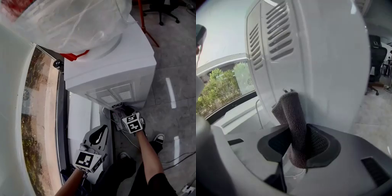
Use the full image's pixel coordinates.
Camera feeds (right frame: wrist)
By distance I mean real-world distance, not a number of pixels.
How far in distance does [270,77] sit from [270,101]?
0.241 ft

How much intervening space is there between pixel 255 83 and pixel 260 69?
6.4 cm

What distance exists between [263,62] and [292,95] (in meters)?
0.098

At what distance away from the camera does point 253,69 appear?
145mm

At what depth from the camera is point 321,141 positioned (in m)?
0.064

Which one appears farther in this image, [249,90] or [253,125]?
[249,90]

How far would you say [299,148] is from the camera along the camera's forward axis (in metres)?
0.084

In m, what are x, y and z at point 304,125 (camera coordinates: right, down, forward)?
(0.018, 0.045, 0.090)

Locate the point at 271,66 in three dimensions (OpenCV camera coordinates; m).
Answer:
(-0.043, -0.058, 0.098)

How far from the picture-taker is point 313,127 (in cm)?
8.4

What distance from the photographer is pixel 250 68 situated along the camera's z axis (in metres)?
0.153

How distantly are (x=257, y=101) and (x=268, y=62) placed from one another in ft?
1.112

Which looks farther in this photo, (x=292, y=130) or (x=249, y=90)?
(x=249, y=90)

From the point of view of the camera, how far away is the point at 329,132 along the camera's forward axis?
6.6 centimetres

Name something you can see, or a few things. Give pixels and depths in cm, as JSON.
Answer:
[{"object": "grey-brown cloth", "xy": [293, 122], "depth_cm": 8.7}]

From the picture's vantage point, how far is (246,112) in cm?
27.6

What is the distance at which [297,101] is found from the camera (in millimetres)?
92

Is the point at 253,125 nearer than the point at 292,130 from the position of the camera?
No
